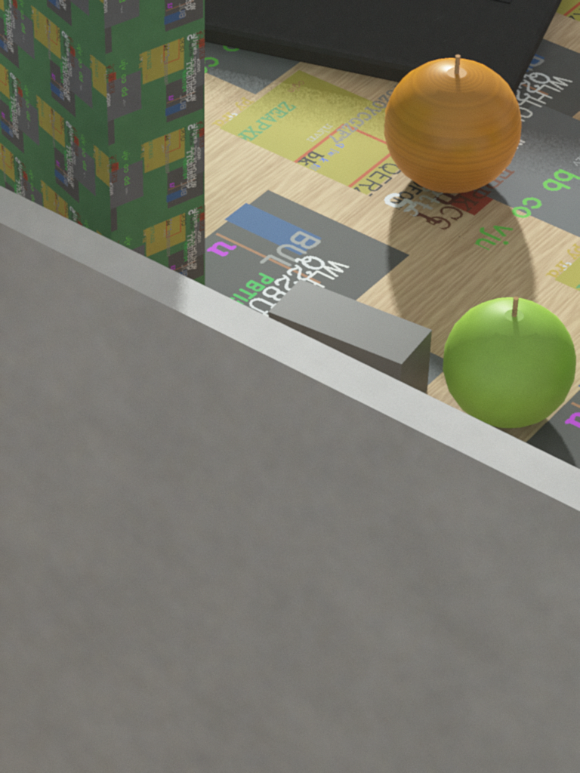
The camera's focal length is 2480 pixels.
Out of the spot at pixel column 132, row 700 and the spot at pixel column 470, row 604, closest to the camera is the spot at pixel column 470, row 604.
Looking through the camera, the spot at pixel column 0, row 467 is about 1.17 meters away.
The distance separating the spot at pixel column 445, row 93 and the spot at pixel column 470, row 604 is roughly 0.36 meters.
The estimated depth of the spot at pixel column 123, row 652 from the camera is 1.19 meters.
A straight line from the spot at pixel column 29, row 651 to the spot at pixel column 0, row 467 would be 0.12 meters long.
